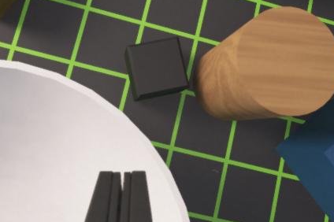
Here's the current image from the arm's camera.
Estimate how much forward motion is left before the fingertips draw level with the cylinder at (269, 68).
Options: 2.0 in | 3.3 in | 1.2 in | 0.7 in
2.0 in
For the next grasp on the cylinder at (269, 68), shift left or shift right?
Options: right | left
right
